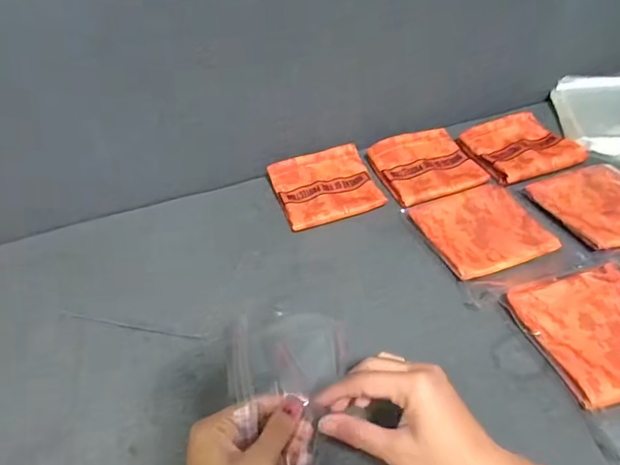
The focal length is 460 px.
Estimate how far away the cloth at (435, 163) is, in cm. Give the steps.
Edges: (366, 150), (490, 179)
Actual span ≈ 16.9 cm
Span in the image = √((490 − 366)² + (179 − 150)²) = 127 px
Distance = focal length × actual span ÷ span in the image = 460 × 16.9 ÷ 127 = 61.2 cm
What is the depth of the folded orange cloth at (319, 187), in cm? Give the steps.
Edges: (278, 199), (369, 173)
Actual span ≈ 12.3 cm
Span in the image = √((369 − 278)² + (199 − 173)²) = 95 px
Distance = focal length × actual span ÷ span in the image = 460 × 12.3 ÷ 95 = 59.6 cm
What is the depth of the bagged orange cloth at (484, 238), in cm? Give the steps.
Edges: (408, 210), (561, 246)
Actual span ≈ 17.9 cm
Span in the image = √((561 − 408)² + (246 − 210)²) = 157 px
Distance = focal length × actual span ÷ span in the image = 460 × 17.9 ÷ 157 = 52.4 cm
